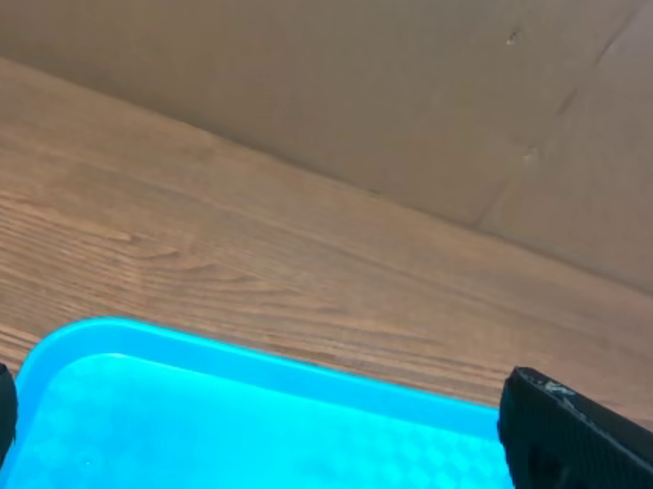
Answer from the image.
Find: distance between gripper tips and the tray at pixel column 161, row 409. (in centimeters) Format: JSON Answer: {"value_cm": 19.9}
